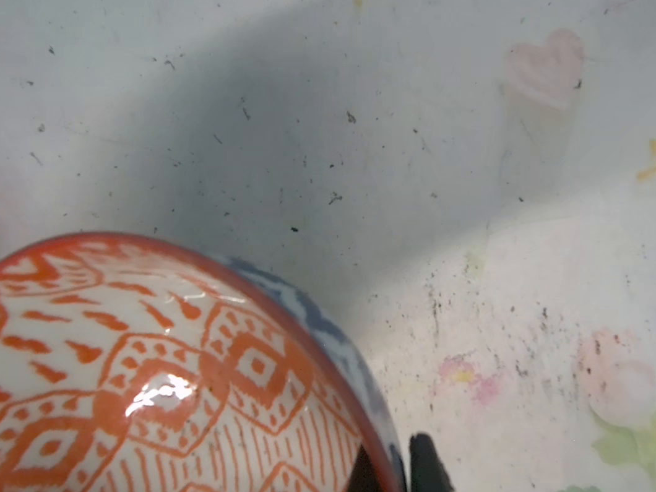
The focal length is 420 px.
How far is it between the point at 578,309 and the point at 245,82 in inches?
6.62

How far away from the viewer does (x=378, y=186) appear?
174mm

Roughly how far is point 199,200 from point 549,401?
0.167 meters

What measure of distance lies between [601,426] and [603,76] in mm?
144

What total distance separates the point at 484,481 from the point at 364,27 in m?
0.187

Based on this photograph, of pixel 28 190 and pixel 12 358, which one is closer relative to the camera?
pixel 12 358

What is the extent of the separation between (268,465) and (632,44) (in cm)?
21.2

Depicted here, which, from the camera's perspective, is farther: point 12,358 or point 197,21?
point 197,21

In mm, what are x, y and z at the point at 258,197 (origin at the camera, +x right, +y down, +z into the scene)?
(-27, -19, 177)

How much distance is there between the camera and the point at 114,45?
0.587 feet

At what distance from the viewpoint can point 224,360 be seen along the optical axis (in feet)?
0.433

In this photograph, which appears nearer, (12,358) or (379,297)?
(12,358)

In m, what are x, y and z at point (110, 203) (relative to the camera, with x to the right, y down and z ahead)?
(-0.084, -0.017, 0.181)

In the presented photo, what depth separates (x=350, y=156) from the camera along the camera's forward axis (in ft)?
0.571

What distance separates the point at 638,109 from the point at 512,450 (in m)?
0.151

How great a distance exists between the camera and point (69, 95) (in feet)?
0.593

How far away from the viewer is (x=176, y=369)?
0.135 meters

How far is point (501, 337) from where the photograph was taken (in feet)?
0.566

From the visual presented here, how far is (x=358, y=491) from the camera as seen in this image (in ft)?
0.260

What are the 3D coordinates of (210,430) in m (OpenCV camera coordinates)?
(-0.034, 0.051, 0.136)

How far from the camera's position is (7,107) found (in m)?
0.182
